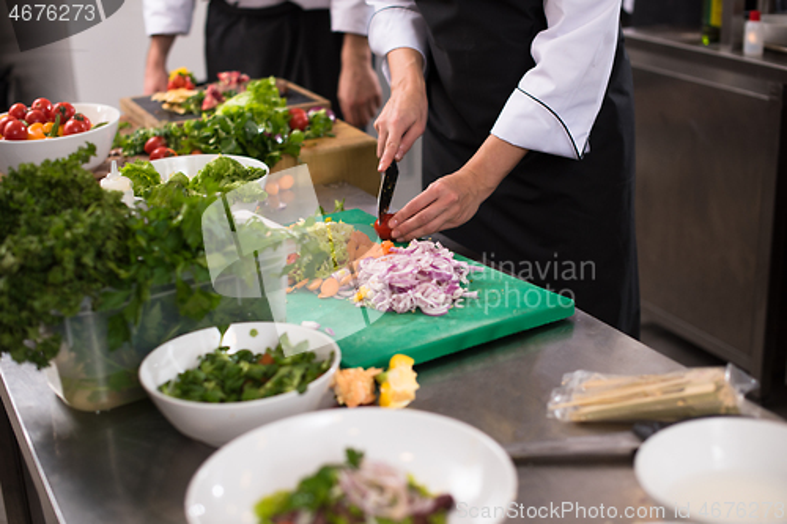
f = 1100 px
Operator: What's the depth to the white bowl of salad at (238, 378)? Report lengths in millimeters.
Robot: 1124 mm.
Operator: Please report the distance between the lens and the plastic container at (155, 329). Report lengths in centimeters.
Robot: 117.0 cm.
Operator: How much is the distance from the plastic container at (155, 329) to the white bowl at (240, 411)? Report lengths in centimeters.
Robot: 16.3 cm.
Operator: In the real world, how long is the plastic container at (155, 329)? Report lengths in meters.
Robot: 0.273 m.
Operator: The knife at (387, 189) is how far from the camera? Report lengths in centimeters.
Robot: 162.4 cm.
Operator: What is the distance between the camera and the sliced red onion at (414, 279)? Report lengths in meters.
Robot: 1.373 m.
